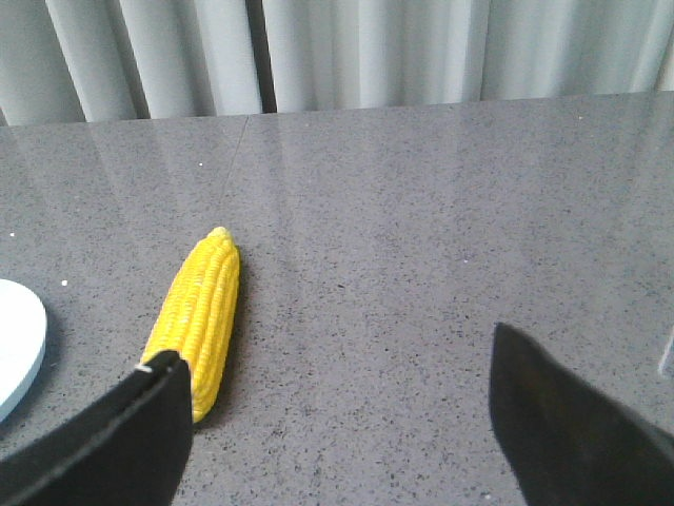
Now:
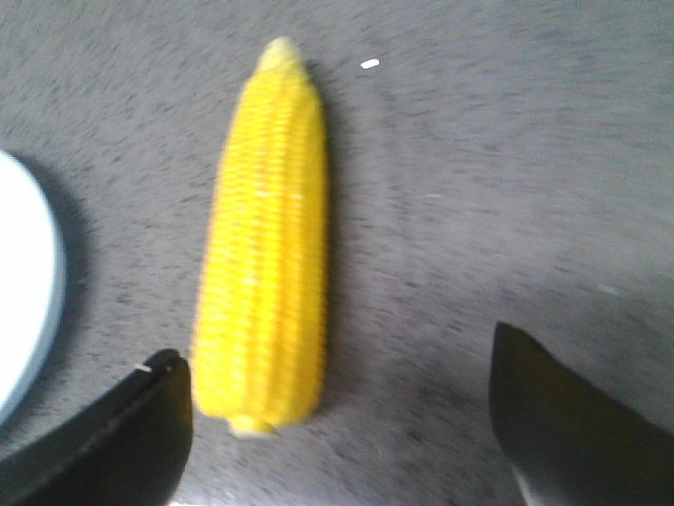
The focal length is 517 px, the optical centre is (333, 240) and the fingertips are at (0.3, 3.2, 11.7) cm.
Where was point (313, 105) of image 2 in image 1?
[236, 255]
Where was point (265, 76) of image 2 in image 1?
[210, 238]
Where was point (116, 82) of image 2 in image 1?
[104, 256]
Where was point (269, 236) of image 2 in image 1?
[199, 303]
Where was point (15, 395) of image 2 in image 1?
out of view
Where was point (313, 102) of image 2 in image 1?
[236, 254]
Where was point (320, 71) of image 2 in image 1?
[243, 250]
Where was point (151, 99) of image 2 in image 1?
[127, 264]
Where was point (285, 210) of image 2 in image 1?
[212, 293]
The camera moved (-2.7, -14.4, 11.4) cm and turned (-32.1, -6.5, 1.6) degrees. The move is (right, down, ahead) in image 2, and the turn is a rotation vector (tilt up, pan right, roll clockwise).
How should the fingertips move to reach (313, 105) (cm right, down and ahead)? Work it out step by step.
In image 1: (236, 255)
Lens distortion: small
With the camera's turn undone = (236, 255) rotated by (32.1, 6.5, -1.6) degrees = (283, -59)
Disparity in y = -59 - 105 = -164 px
Pixels from centre = -59 - 240 = -299 px
Depth = (focal length * move down - pixels from centre * move ahead) / disparity = (517 * (-14.4) - (-299) * 11.4) / (-164) = (-7444.8 - (-3408.6)) / (-164) = -4036.2 / (-164) = 24.6 cm
Right of the camera = (x - centre x) * depth / focal length = (313 - 333) * 24.6 / 517 = -1.0 cm
Down from the camera = (y - centre y) * depth / focal length = (105 - 240) * 24.6 / 517 = -6.4 cm
Offset = (right, down, depth) - fingertips = (-1.0, -6.4, 24.6) - (0.3, 3.2, 11.7) = (-1.3, -9.6, 12.9) cm
Would closing now pinch that exact spot? no
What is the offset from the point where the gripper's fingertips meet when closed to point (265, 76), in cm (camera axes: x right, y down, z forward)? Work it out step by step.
In image 1: (210, 238)
Lens distortion: small
With the camera's turn undone = (210, 238) rotated by (32.1, 6.5, -1.6) degrees = (251, -80)
Disparity in y = -80 - 76 = -156 px
Pixels from centre = -80 - 240 = -320 px
Depth = (focal length * move down - pixels from centre * move ahead) / disparity = (517 * (-14.4) - (-320) * 11.4) / (-156) = (-7444.8 - (-3648)) / (-156) = -3796.8 / (-156) = 24.3 cm
Right of the camera = (x - centre x) * depth / focal length = (265 - 333) * 24.3 / 517 = -3.2 cm
Down from the camera = (y - centre y) * depth / focal length = (76 - 240) * 24.3 / 517 = -7.7 cm
Offset = (right, down, depth) - fingertips = (-3.2, -7.7, 24.3) - (0.3, 3.2, 11.7) = (-3.5, -10.9, 12.6) cm
Would closing now pinch that exact spot? no
